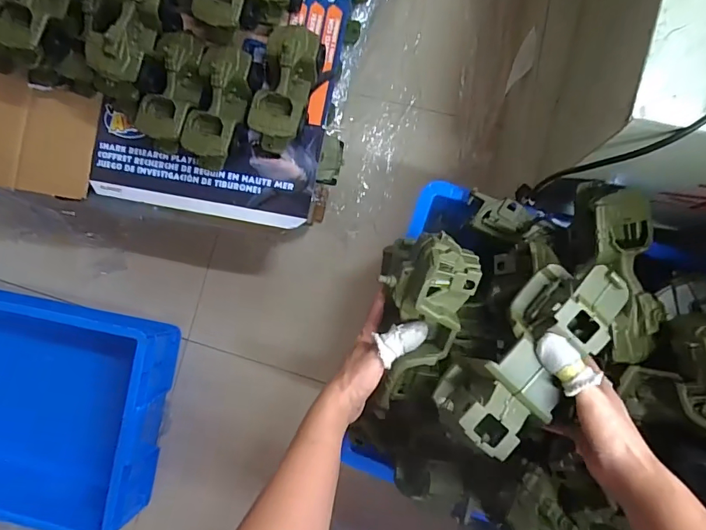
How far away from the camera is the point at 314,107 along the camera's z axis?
2.403 ft

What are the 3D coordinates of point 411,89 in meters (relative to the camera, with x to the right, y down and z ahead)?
(0.122, -0.363, 0.922)

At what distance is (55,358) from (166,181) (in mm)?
772

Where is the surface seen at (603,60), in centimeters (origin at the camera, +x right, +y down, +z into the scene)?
(31.4, -25.6, 56.1)

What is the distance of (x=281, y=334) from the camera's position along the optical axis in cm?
96.7

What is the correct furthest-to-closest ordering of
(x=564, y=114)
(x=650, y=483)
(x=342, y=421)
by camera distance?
(x=564, y=114) → (x=342, y=421) → (x=650, y=483)

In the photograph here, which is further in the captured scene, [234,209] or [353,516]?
[353,516]

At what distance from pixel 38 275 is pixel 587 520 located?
4.014 ft

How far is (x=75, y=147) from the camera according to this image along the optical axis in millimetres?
843

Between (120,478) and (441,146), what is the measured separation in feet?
2.905

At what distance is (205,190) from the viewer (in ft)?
2.469

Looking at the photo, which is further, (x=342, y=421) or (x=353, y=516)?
(x=353, y=516)

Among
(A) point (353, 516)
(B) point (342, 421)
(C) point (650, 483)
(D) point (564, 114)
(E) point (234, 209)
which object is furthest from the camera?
(A) point (353, 516)

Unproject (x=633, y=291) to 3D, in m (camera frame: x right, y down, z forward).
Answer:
(0.280, 0.027, 0.445)

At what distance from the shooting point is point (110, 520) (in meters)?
0.825

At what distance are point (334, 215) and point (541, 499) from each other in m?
0.619

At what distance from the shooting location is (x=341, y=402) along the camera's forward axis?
0.406 meters

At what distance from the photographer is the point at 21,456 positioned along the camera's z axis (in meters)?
1.153

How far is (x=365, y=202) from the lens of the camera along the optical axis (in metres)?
0.926

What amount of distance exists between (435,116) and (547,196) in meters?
0.410

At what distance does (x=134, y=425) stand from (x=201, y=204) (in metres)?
0.445

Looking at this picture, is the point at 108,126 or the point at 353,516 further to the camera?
the point at 353,516

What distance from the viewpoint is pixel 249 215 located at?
0.735m
